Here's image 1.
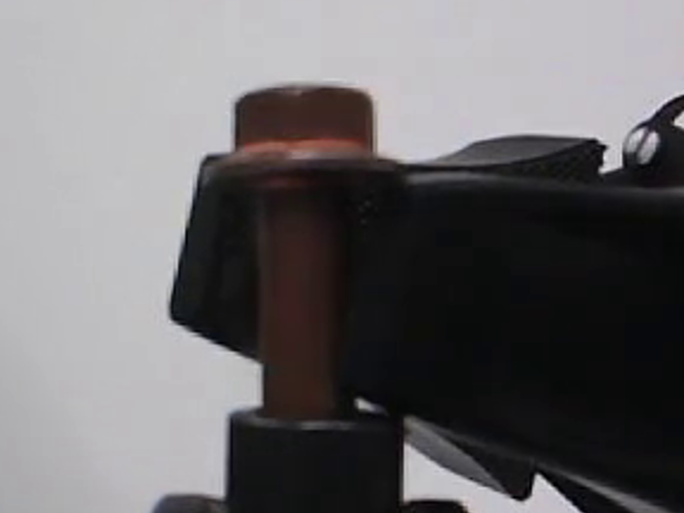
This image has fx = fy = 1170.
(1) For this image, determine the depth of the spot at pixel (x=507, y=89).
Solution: Estimated at 0.67 m.
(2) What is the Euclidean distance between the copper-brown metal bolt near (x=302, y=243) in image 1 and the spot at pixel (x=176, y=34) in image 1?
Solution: Close to 0.68 m.
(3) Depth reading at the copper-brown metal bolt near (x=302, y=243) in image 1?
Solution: Its depth is about 0.11 m.
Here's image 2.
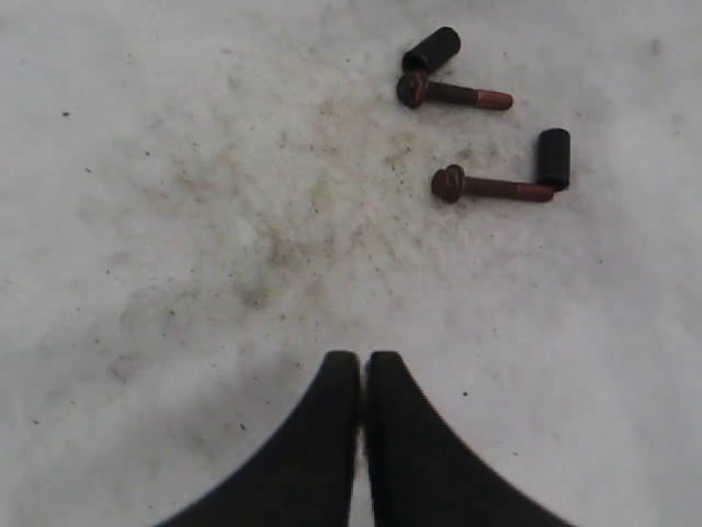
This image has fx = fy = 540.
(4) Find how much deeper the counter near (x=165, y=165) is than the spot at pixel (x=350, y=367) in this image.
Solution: Roughly 0.13 m.
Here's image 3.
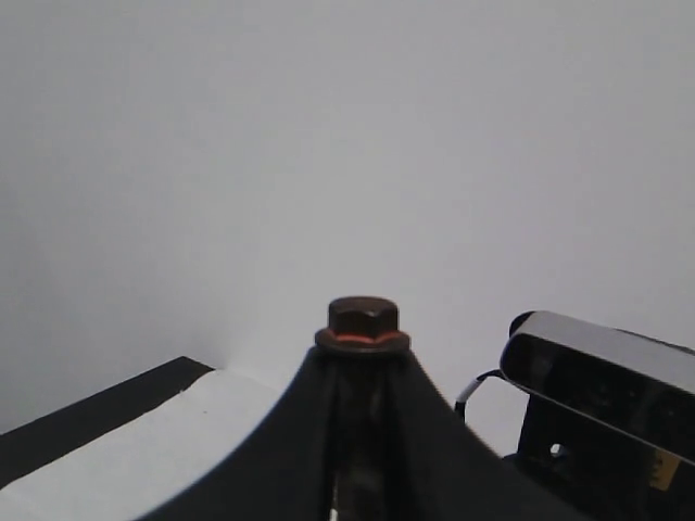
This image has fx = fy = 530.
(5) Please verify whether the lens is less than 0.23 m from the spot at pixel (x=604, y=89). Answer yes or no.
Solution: no
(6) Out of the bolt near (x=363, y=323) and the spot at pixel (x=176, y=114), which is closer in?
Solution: The bolt near (x=363, y=323) is the nearer one.
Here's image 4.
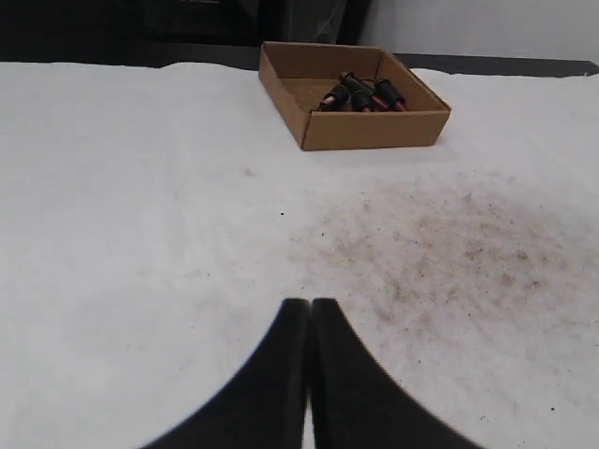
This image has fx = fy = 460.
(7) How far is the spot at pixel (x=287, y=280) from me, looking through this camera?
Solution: 0.30 m, roughly.
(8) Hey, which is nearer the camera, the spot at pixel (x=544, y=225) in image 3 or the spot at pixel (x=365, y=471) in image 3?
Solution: Should be the spot at pixel (x=365, y=471) in image 3.
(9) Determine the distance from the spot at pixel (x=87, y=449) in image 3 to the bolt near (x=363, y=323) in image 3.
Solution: Best guess: 0.60 m.
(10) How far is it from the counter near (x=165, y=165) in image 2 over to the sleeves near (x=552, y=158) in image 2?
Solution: roughly 0.20 m
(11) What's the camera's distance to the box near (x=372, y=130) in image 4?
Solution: Its depth is about 0.44 m.
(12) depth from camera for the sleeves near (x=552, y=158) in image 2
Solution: The depth is 0.30 m.
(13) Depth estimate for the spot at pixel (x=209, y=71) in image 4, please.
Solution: 0.51 m or so.
